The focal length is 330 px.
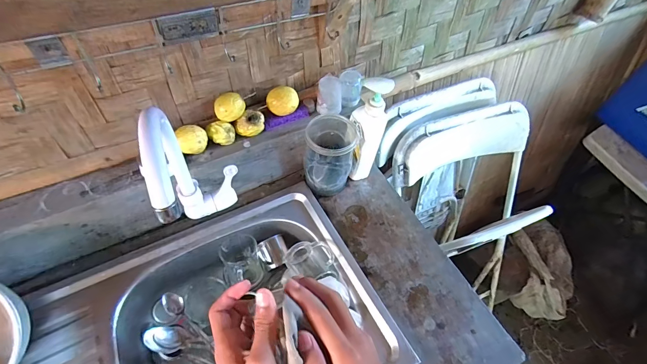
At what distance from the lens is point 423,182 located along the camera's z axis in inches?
38.80

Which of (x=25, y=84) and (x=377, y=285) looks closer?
(x=25, y=84)

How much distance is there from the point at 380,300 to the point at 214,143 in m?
0.414

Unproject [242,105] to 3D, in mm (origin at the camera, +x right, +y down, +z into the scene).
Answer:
(-150, -142, 616)

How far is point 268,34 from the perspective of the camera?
0.592 metres

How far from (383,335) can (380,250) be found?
15.4 cm

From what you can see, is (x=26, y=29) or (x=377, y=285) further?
(x=377, y=285)

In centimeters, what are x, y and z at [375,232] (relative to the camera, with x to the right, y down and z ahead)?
(10.4, 10.2, 66.9)

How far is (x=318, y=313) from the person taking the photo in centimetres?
30.6

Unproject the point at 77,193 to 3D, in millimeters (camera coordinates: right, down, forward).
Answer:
(-410, 19, 552)

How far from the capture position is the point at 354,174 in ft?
2.405

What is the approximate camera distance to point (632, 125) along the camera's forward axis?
123.8 centimetres

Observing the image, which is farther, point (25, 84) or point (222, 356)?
point (25, 84)

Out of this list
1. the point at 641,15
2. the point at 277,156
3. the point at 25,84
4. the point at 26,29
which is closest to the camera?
the point at 26,29

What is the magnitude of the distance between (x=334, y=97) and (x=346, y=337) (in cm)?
48.5

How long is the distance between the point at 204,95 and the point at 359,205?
0.376m

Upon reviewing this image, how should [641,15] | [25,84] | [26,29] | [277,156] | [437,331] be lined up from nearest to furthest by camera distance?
[26,29] → [25,84] → [437,331] → [277,156] → [641,15]

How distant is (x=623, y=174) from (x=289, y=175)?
48.92 inches

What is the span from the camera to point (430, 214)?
109.8cm

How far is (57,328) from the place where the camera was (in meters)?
0.574

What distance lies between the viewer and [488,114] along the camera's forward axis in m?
0.903

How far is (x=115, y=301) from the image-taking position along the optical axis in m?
0.569

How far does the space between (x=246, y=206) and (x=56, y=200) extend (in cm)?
31.4
